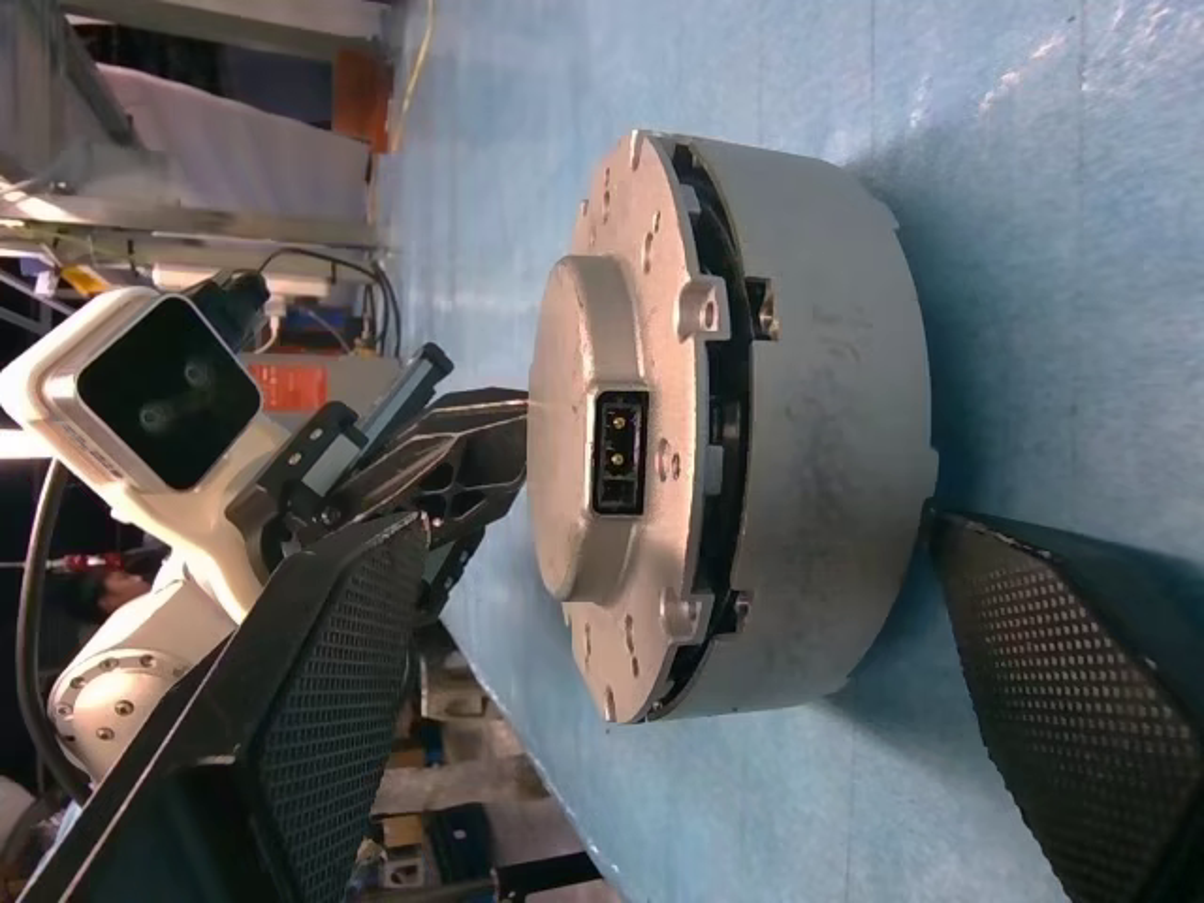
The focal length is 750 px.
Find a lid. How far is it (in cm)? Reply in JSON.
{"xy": [604, 452], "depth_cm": 9.4}
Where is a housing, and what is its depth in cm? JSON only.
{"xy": [826, 416], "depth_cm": 9.1}
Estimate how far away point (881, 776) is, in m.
0.12
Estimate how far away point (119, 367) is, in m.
0.20
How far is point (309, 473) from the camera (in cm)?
20.2
